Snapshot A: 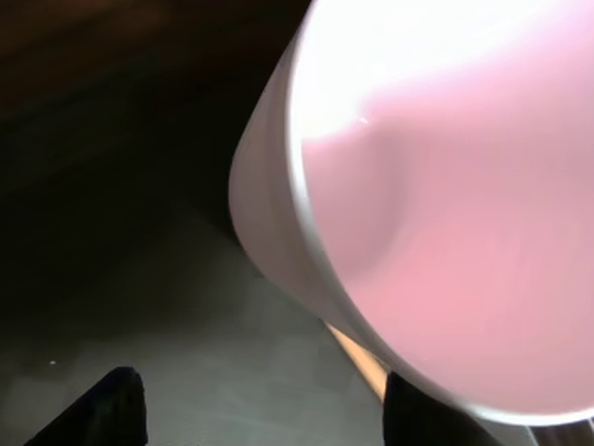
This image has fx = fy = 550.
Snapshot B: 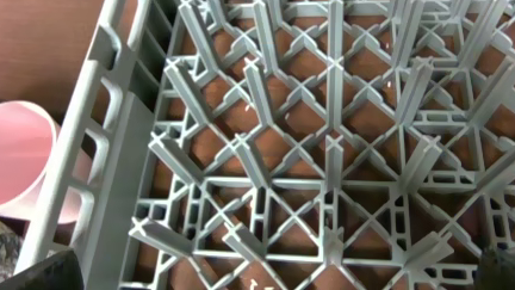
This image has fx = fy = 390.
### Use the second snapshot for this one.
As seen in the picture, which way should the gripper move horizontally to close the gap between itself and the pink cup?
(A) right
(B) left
(B) left

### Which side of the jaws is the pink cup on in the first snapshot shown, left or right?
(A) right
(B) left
(A) right

